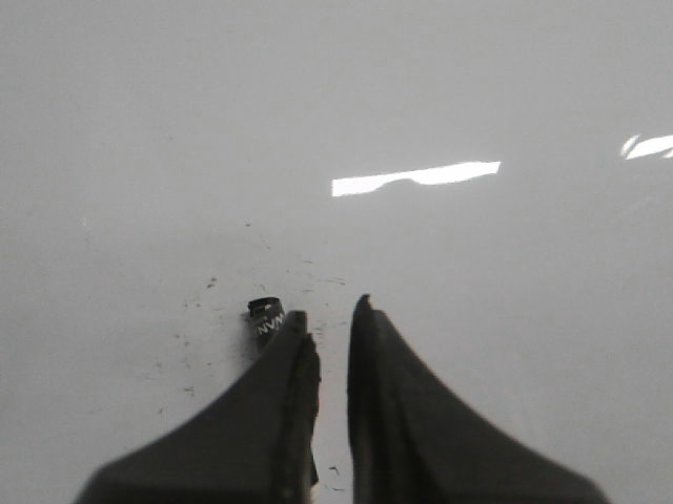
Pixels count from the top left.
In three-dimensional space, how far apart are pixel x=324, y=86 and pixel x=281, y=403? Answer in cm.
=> A straight line from pixel x=324, y=86 to pixel x=281, y=403 would be 25.7 cm long.
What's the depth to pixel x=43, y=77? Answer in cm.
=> Seen from the camera, pixel x=43, y=77 lies at a depth of 30.1 cm.
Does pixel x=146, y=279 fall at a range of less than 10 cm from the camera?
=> no
